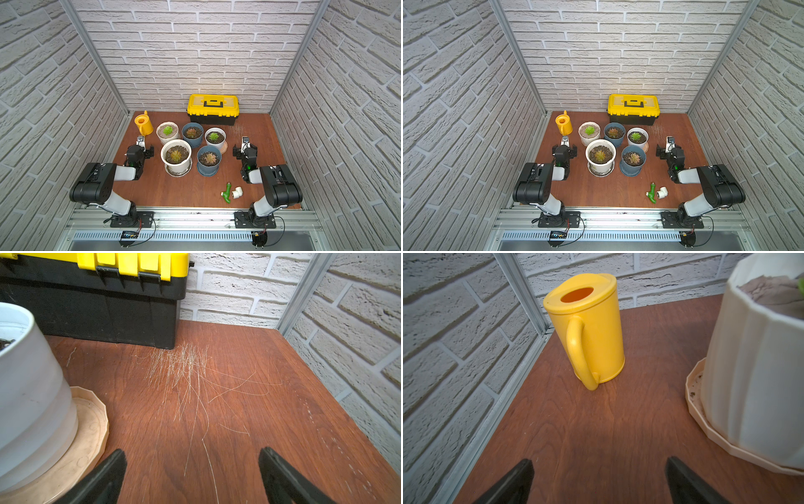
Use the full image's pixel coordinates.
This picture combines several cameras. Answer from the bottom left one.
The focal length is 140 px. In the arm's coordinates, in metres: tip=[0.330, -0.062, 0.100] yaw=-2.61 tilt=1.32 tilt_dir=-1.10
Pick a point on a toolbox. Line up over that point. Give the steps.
Toolbox: pixel (97, 307)
Where the gripper would land: (172, 491)
Error right in the picture ~ -0.180 m
Error up in the picture ~ 0.237 m
Picture right, in the arm's axes = (cos(yaw), sin(yaw)) = (cos(-2.61), sin(-2.61)) = (-0.862, -0.507)
Picture up, in the arm's axes = (-sin(yaw), cos(yaw)) = (0.507, -0.862)
Move = error right * picture right + error up * picture up = -0.180 * (-0.862, -0.507) + 0.237 * (0.507, -0.862) = (0.275, -0.113) m
Target = tip + move = (0.330, -0.062) + (0.275, -0.113) = (0.605, -0.175) m
Length of the move = sqrt(0.275**2 + (-0.113)**2) = 0.297 m
Already lined up (within 0.02 m)? 0.297 >= 0.02, so no
